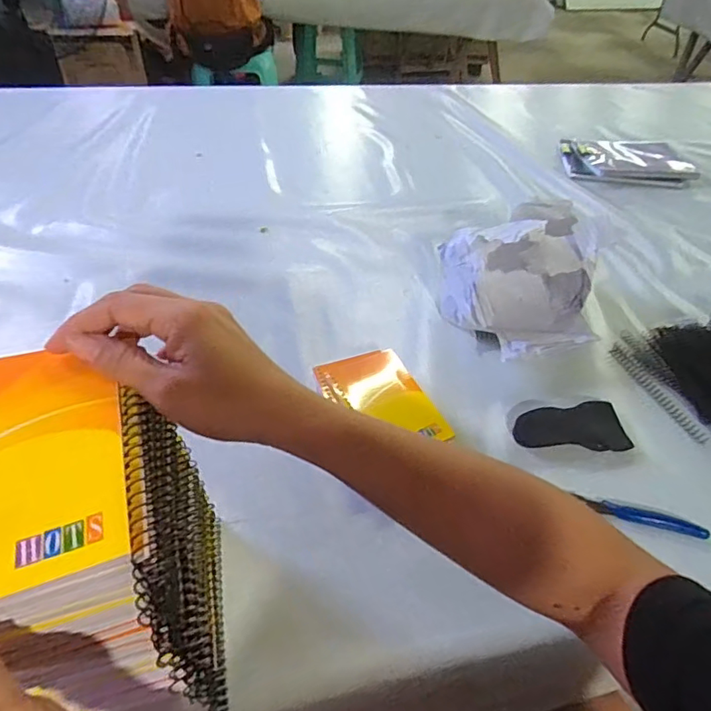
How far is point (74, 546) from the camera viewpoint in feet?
0.735

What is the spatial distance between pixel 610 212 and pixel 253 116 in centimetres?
76.9

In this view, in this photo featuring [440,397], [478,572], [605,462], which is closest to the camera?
[478,572]

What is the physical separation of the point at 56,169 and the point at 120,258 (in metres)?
0.313

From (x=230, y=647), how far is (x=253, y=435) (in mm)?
229

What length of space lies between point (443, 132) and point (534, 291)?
52.9 centimetres

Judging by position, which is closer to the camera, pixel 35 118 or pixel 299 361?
pixel 299 361

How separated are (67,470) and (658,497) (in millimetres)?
505

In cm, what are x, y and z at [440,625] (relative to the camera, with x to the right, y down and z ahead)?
(7.1, 21.7, 43.4)

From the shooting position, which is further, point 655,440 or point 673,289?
point 673,289

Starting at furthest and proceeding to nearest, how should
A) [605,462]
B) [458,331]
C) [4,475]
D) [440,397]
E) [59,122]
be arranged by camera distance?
[59,122] > [458,331] > [440,397] > [605,462] > [4,475]

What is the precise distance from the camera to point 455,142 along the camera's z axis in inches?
40.31

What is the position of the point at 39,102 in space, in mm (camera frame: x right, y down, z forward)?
(-662, -537, 1135)

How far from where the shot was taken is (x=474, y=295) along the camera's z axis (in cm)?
57.7

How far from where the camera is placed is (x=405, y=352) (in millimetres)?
632

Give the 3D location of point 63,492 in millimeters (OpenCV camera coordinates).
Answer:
(-124, 58, 241)

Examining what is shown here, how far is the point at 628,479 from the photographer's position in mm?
513

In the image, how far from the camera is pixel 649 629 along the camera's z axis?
25.1 cm

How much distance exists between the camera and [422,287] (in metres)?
0.710

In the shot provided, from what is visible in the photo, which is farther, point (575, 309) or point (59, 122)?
point (59, 122)

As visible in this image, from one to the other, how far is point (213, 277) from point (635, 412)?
1.851 feet

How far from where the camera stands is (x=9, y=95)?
1.149m

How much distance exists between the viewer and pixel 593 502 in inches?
19.39
